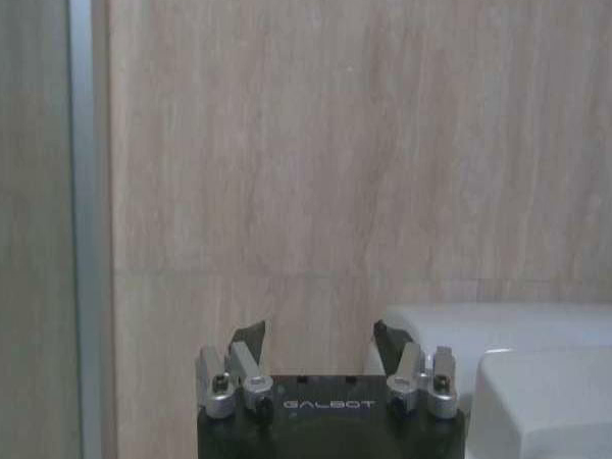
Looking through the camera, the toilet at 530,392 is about 28 cm away.
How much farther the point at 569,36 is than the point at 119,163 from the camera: 10 cm.
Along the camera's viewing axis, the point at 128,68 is 43 cm out.
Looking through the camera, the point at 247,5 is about 45 cm away.
